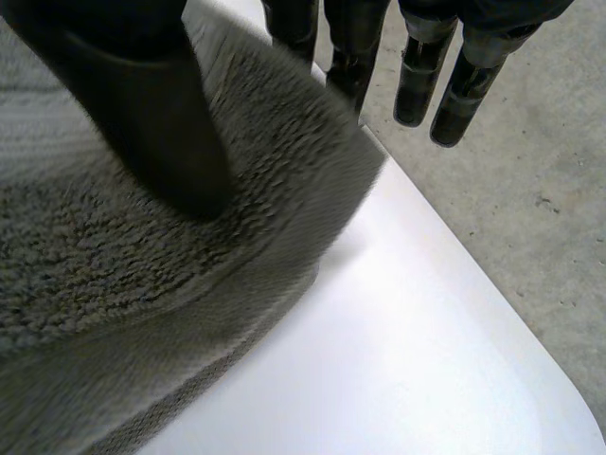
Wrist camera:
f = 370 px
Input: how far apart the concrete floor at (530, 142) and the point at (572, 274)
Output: 16.5 centimetres.
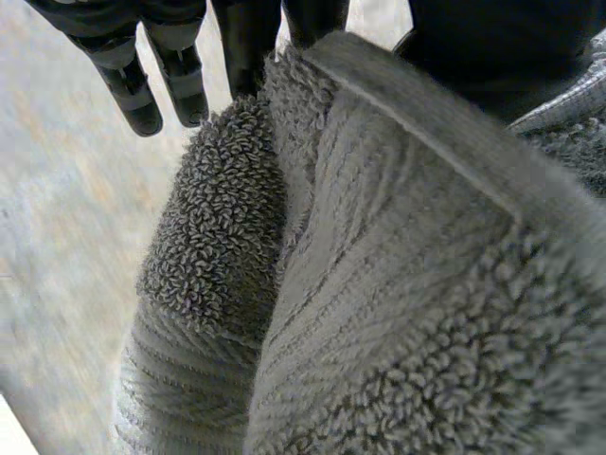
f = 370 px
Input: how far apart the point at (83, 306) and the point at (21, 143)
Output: 27.8 centimetres.
